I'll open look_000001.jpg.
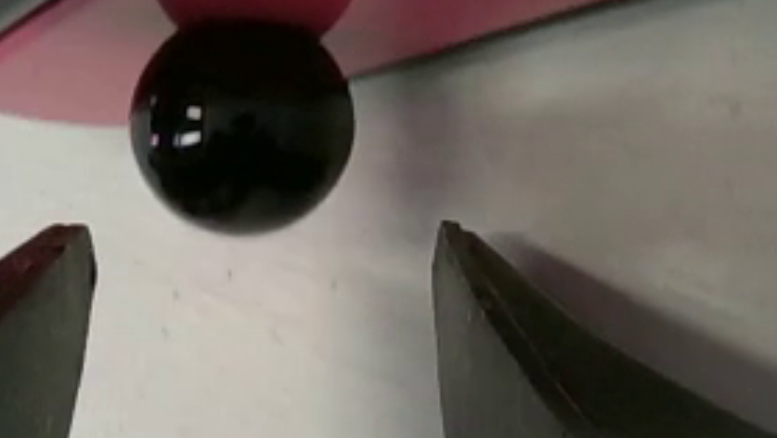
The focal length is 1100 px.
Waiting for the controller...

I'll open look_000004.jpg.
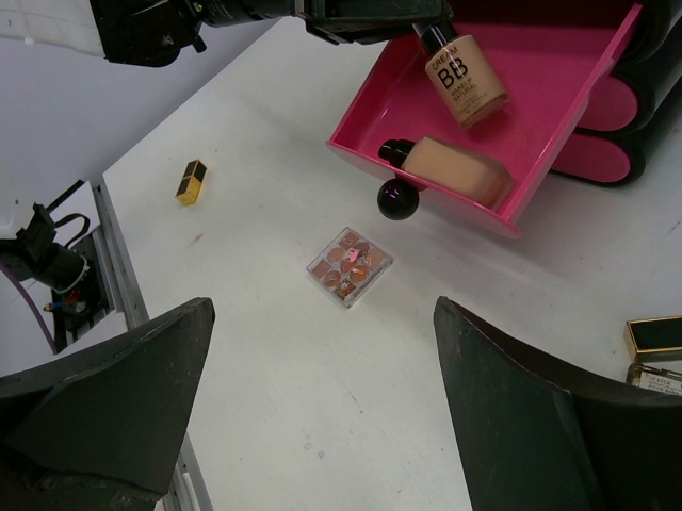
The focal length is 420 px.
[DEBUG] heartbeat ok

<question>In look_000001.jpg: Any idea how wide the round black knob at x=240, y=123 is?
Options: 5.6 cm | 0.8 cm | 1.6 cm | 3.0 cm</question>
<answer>3.0 cm</answer>
